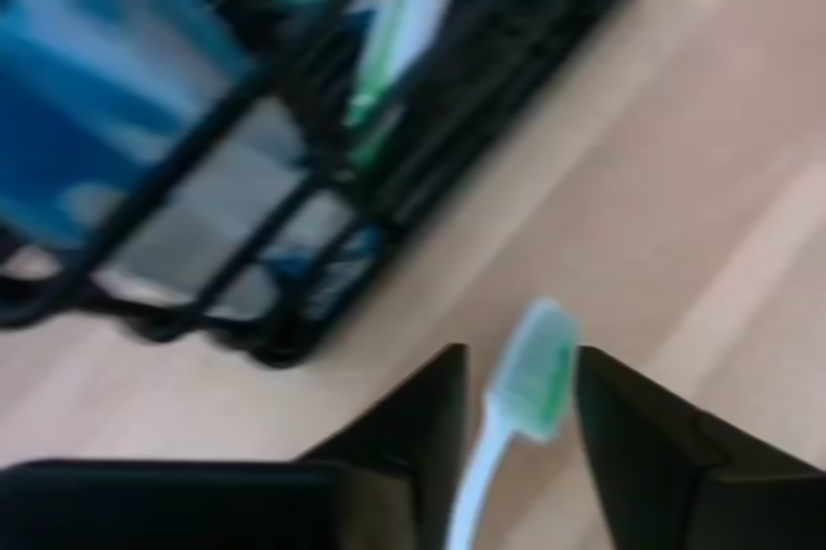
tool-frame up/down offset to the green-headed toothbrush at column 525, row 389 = down: 6mm
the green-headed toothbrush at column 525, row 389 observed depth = 112mm
